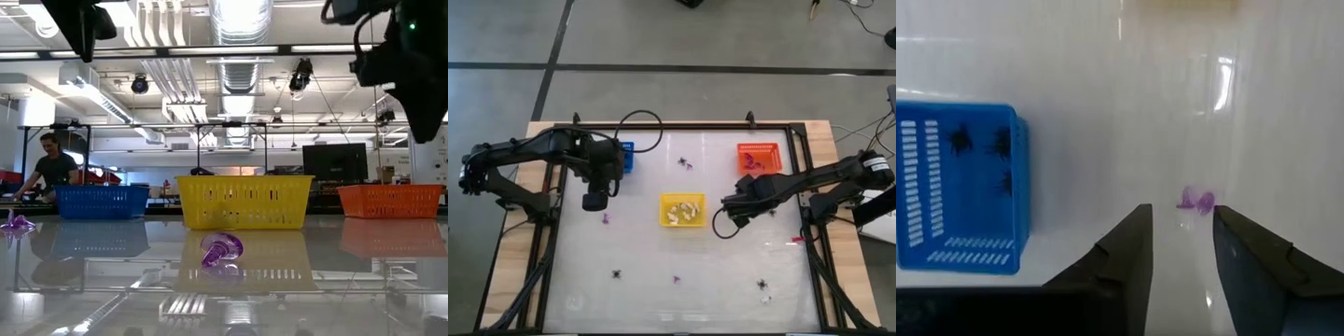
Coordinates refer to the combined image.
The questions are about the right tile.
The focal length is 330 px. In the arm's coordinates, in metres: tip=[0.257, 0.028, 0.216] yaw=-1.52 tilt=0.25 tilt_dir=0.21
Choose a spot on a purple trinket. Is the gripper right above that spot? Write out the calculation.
Purple trinket: at (1196, 201)
Where the gripper would land: (1174, 158)
Error right in the image ≈ 0.023 m
Error up in the image ≈ -0.044 m
Image right, in the arm's axes = (cos(yaw), sin(yaw)) = (cos(-1.52), sin(-1.52)) = (0.051, -0.999)
Image up, in the arm's axes = (-sin(yaw), cos(yaw)) = (0.999, 0.051)
Move = error right · image right + error up · image up = 0.023 · (0.051, -0.999) + (-0.044) · (0.999, 0.051) = (-0.043, -0.025) m
Target = tip + move = (0.257, 0.028) + (-0.043, -0.025) = (0.214, 0.003) m
Length of the move = √((-0.043)² + (-0.025)²) = 0.050 m
Lined up (within 0.02 m)? 0.050 ≥ 0.02, so no
